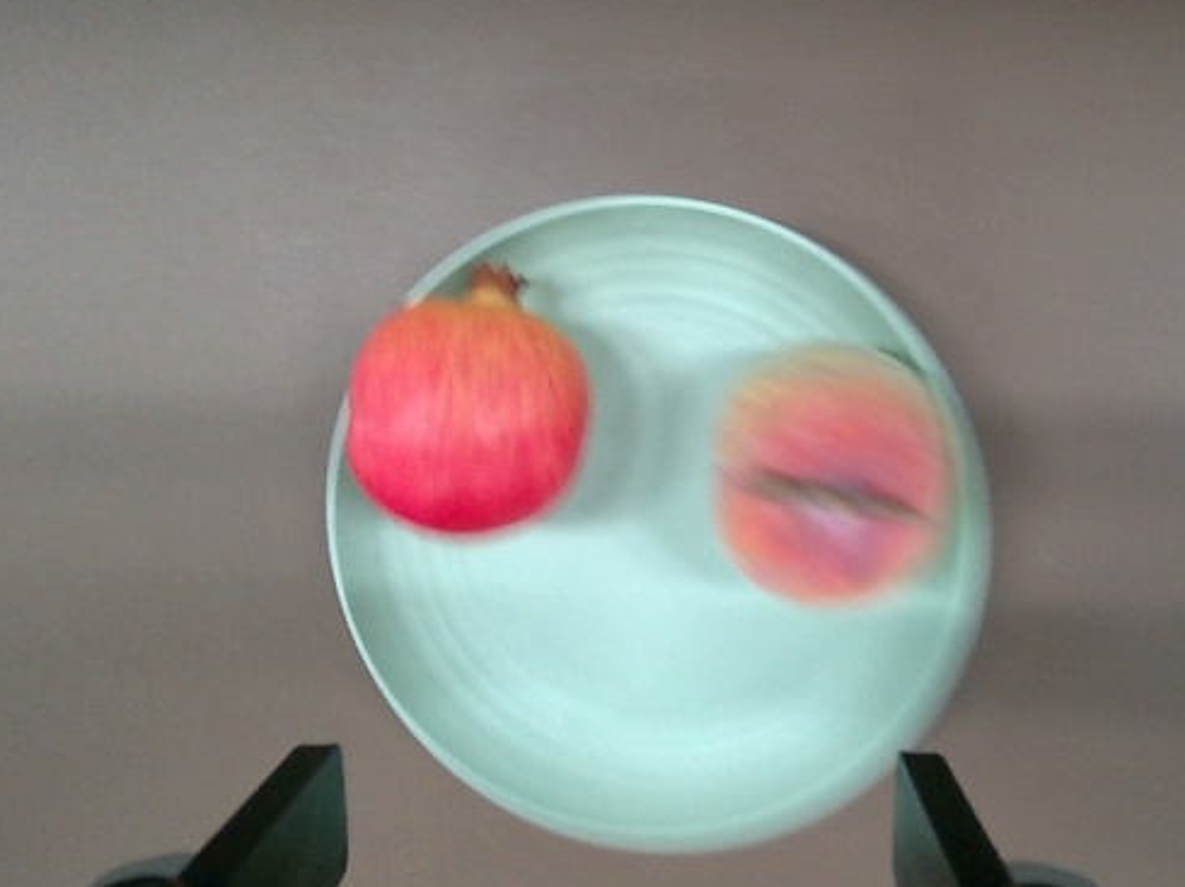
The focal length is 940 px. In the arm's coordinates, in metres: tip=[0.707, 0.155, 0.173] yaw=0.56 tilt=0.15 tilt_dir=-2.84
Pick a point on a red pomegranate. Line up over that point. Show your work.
Red pomegranate: at (467, 414)
Going straight down, the gripper lands at: (726, 555)
Error right in the picture ≈ -0.070 m
Error up in the picture ≈ 0.056 m
Picture right, in the arm's axes = (cos(yaw), sin(yaw)) = (cos(0.56), sin(0.56)) = (0.847, 0.531)
Picture up, in the arm's axes = (-sin(yaw), cos(yaw)) = (-0.531, 0.847)
Move = error right × picture right + error up × picture up = -0.070 × (0.847, 0.531) + 0.056 × (-0.531, 0.847) = (-0.089, 0.010) m
New position = tip + move = (0.707, 0.155) + (-0.089, 0.010) = (0.618, 0.165) m
Distance to move = √((-0.089)² + 0.010²) = 0.090 m
Already lined up (within 0.02 m)? 0.090 ≥ 0.02, so no
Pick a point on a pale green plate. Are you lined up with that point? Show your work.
Pale green plate: at (637, 697)
Going straight down, the gripper lands at: (726, 555)
Error right in the picture ≈ -0.035 m
Error up in the picture ≈ -0.055 m
Picture right, in the arm's axes = (cos(yaw), sin(yaw)) = (cos(0.56), sin(0.56)) = (0.847, 0.531)
Picture up, in the arm's axes = (-sin(yaw), cos(yaw)) = (-0.531, 0.847)
Move = error right × picture right + error up × picture up = -0.035 × (0.847, 0.531) + (-0.055) × (-0.531, 0.847) = (0.000, -0.065) m
New position = tip + move = (0.707, 0.155) + (0.000, -0.065) = (0.707, 0.090) m
Distance to move = √(0.000² + (-0.065)²) = 0.065 m
Lined up (within 0.02 m)? 0.065 ≥ 0.02, so no
